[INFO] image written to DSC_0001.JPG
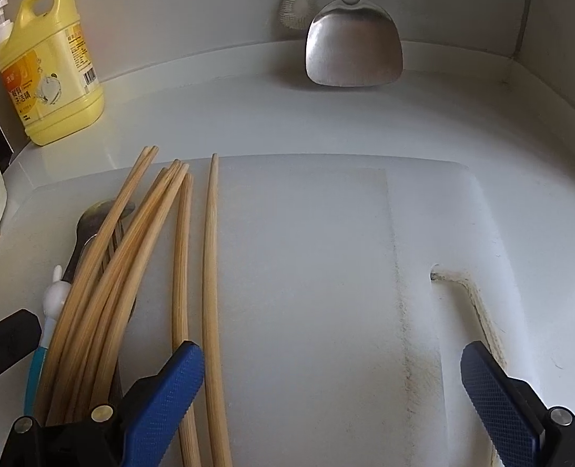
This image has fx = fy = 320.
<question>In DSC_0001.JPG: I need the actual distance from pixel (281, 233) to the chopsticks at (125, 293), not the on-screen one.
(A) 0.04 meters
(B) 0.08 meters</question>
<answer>B</answer>
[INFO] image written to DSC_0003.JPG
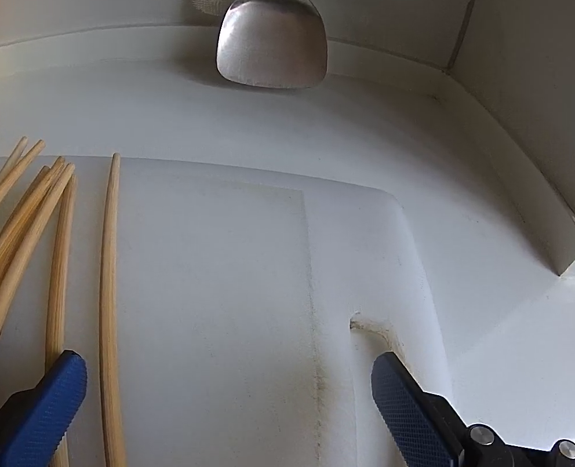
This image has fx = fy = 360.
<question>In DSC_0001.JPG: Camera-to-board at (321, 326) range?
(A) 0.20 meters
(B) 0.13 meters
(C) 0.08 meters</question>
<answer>B</answer>
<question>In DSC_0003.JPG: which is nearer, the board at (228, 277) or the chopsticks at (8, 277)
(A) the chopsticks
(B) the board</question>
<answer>A</answer>
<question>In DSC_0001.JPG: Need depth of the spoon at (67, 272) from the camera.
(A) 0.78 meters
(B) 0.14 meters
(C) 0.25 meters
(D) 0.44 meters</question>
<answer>B</answer>
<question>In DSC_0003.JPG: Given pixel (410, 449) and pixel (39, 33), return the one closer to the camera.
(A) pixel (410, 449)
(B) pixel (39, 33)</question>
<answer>A</answer>
